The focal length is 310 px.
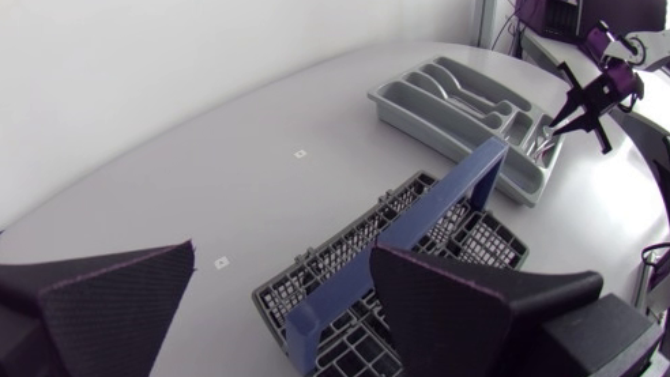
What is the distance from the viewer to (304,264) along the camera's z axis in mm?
255

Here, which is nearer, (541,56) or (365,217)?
(365,217)

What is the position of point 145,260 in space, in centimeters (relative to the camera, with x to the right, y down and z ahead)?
(-4.9, 2.0, 6.8)

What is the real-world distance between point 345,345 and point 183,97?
0.603 meters

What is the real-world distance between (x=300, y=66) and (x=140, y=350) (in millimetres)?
789

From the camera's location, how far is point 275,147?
545 millimetres

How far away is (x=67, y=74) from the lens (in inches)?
15.12

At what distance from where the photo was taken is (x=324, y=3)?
688 millimetres

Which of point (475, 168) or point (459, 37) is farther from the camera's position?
point (459, 37)

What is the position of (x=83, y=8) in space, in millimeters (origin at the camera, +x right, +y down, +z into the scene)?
(-433, -320, 339)

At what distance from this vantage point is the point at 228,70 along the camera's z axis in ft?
2.071

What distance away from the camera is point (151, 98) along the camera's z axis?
54.6cm

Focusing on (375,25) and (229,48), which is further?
(375,25)

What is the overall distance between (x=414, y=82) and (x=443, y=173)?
238 mm

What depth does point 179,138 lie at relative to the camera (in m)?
0.578

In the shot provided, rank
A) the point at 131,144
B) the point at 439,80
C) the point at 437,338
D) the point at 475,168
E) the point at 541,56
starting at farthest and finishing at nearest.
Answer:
the point at 541,56
the point at 439,80
the point at 131,144
the point at 475,168
the point at 437,338

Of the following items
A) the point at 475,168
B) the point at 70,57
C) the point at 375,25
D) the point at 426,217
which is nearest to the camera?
the point at 426,217

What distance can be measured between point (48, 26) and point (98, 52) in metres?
0.123

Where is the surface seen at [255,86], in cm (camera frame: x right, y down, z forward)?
(-19.1, -25.1, 70.9)

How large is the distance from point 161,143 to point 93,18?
0.996ft

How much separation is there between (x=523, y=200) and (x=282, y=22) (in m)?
0.627

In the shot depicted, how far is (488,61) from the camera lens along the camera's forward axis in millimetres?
789

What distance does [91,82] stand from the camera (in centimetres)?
43.1
